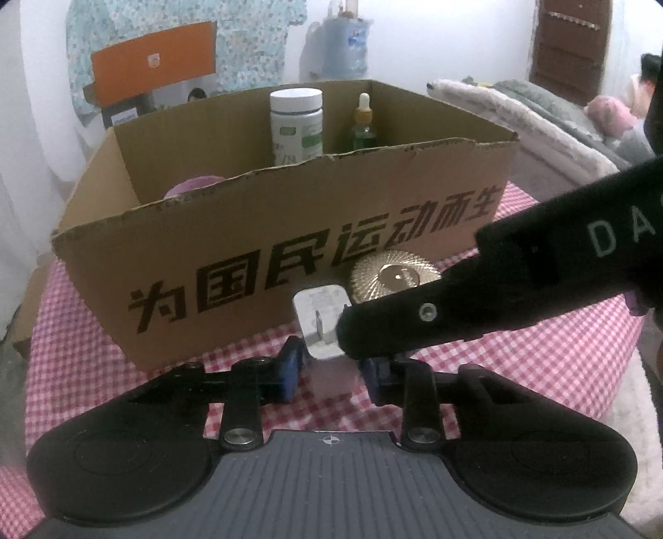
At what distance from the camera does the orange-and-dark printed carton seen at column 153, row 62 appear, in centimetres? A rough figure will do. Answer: 70 cm.
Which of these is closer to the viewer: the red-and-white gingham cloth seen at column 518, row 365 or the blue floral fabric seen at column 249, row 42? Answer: The red-and-white gingham cloth.
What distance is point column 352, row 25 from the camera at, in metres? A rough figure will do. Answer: 1.23 m.
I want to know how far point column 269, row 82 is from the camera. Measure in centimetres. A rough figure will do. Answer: 148 cm.
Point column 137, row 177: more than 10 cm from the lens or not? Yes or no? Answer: Yes.
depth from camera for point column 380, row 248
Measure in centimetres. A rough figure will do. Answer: 19 cm.
